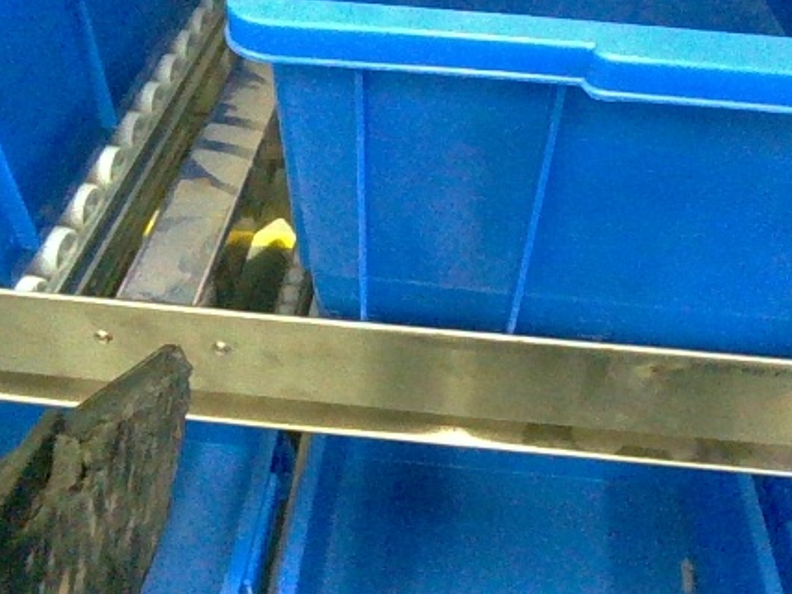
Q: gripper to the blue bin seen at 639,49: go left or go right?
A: right
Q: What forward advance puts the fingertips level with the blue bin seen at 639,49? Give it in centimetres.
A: 13
